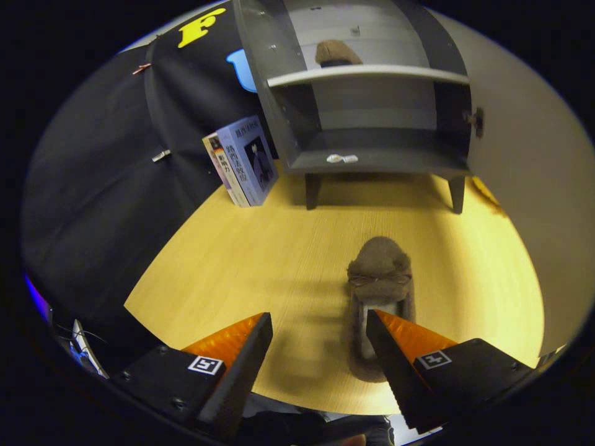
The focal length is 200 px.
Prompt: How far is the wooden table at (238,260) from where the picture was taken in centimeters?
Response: 39.9cm

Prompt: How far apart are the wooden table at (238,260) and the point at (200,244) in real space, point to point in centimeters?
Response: 15.6cm

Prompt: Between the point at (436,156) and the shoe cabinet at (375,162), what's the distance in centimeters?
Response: 12.5cm

